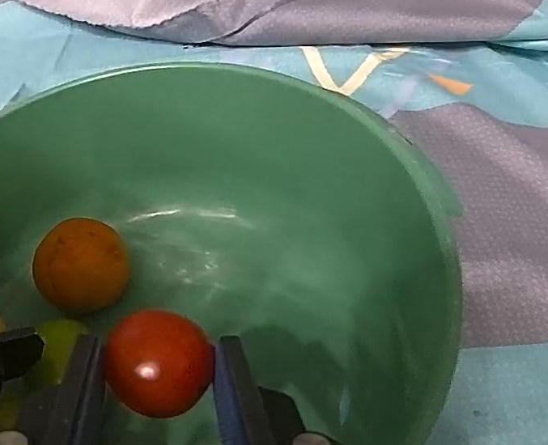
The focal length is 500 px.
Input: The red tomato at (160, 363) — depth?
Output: 106 mm.
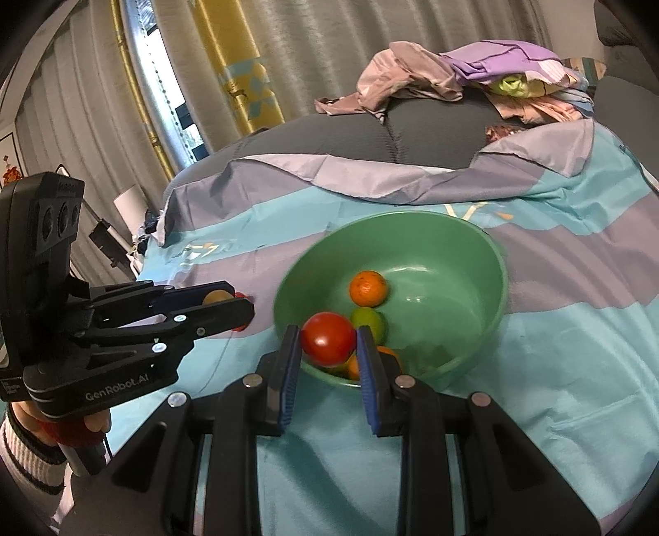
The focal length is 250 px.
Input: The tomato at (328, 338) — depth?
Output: 112 mm.
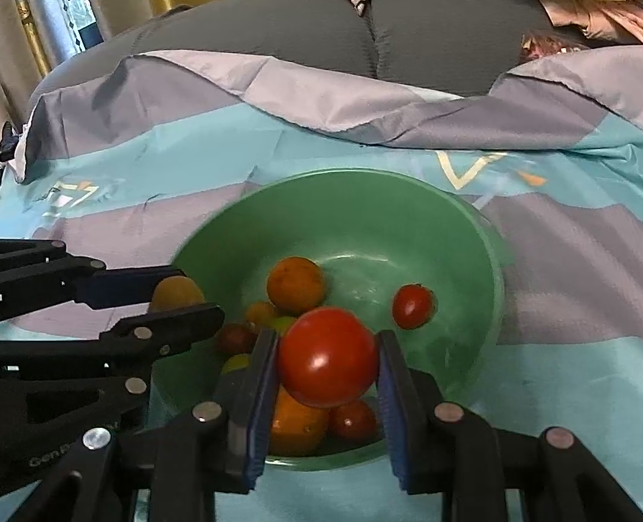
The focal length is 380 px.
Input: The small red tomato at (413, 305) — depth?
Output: 241 mm.
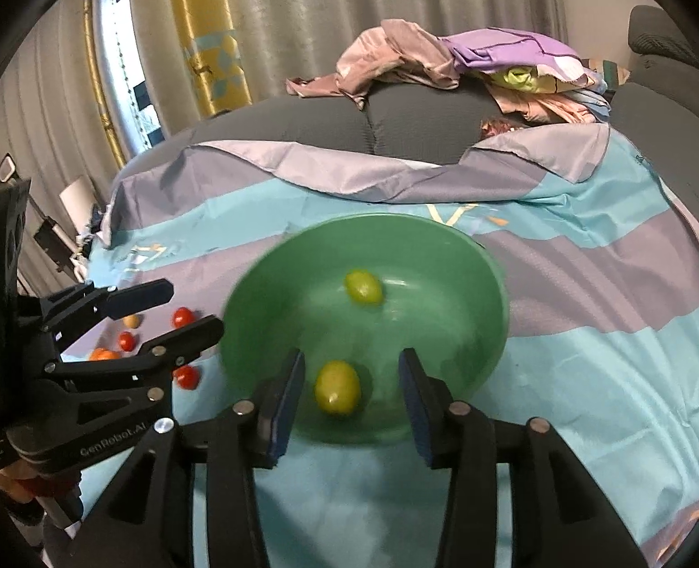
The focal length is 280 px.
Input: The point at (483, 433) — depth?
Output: 61 mm.
